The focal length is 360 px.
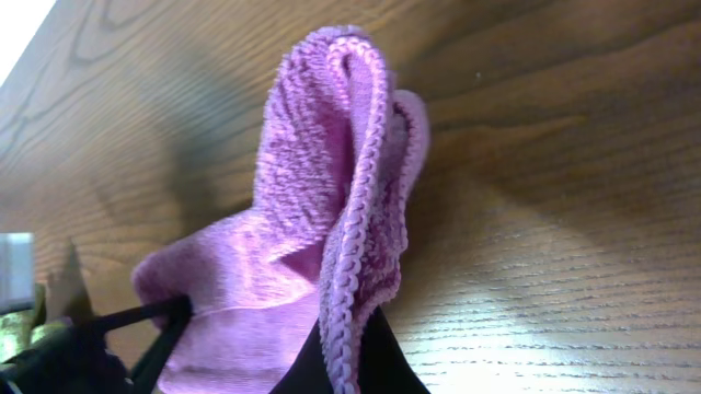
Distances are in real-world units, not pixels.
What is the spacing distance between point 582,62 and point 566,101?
1.4 centimetres

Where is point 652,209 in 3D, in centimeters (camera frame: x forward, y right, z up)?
(11.9, 10.3, -0.5)

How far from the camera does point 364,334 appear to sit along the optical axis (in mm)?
71

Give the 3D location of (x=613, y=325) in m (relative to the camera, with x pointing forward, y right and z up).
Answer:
(0.125, 0.095, -0.046)

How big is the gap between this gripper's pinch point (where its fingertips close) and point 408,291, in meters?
0.081

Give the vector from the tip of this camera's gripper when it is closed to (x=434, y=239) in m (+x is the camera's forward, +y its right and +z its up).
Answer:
(0.067, 0.040, 0.015)

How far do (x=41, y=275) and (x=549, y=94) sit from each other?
59.5 cm

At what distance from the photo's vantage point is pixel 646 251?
0.120 metres

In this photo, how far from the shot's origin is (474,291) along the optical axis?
152mm

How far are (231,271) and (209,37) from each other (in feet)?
0.557

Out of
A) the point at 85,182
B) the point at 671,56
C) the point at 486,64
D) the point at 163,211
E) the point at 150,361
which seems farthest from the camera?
the point at 85,182

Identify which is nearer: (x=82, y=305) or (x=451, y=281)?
(x=451, y=281)

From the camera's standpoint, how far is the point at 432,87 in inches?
6.43

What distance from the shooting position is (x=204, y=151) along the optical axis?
0.261m

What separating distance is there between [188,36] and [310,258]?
0.687 ft

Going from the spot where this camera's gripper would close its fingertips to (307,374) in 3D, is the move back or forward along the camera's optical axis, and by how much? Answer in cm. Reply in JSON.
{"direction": "back", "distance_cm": 3.7}

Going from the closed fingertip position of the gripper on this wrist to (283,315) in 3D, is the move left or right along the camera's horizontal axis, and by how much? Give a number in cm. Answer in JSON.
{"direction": "left", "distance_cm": 3.8}

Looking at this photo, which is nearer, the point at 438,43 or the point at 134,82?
the point at 438,43

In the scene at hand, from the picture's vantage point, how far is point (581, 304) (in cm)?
13.0

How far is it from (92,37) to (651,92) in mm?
475

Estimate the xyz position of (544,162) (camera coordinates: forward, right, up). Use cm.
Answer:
(13.7, 7.7, 1.3)

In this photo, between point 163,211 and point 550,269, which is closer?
point 550,269

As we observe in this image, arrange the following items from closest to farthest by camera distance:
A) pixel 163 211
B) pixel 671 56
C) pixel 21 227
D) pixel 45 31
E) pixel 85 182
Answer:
pixel 671 56 < pixel 163 211 < pixel 85 182 < pixel 45 31 < pixel 21 227

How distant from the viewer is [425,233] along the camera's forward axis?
165 millimetres

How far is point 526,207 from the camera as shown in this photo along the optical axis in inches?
5.54

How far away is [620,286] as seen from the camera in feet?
0.406

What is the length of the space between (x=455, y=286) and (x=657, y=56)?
0.111 meters
